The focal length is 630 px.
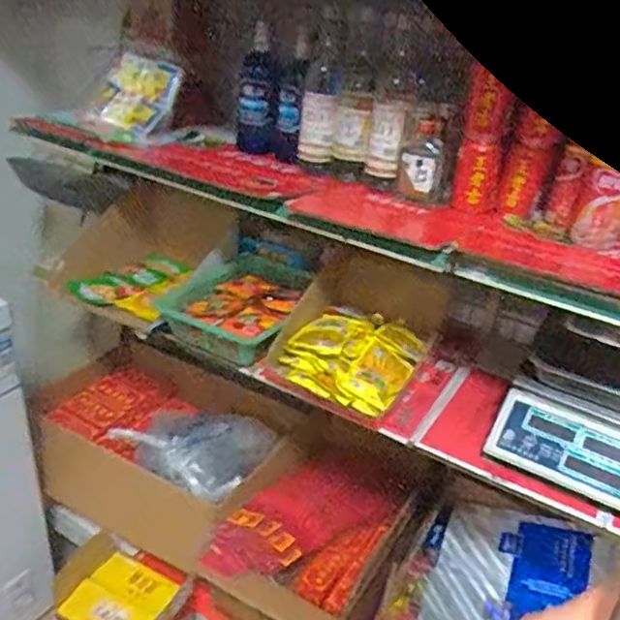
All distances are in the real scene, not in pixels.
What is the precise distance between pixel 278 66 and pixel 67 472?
964 mm

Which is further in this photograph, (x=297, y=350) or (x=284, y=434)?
(x=284, y=434)

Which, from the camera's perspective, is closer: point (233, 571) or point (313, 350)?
point (313, 350)

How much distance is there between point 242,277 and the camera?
130.2cm

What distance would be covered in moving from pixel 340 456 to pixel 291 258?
44.2cm

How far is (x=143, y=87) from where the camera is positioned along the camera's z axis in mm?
1296

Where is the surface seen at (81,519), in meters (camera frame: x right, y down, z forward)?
(-0.536, 0.492, 1.472)

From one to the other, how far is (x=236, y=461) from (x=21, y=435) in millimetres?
439

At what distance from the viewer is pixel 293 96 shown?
1140 mm

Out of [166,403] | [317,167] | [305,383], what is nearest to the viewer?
[305,383]

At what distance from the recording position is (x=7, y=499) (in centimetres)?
130.3

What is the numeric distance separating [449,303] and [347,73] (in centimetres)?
44.2

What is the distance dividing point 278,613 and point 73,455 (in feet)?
1.831

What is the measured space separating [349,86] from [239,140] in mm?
312

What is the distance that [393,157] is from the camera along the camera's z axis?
3.406ft

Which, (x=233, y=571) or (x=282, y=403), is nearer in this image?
(x=233, y=571)

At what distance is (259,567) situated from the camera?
1163 millimetres

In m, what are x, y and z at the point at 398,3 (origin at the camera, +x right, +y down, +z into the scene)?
(0.134, -0.465, 0.950)

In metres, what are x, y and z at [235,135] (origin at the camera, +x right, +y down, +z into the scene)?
(-0.153, -0.362, 1.297)

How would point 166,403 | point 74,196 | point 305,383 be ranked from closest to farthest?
point 305,383 → point 166,403 → point 74,196

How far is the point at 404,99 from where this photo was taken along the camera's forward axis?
38.92 inches

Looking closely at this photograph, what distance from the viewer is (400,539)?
1.315 m

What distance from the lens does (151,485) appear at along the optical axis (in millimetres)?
1491
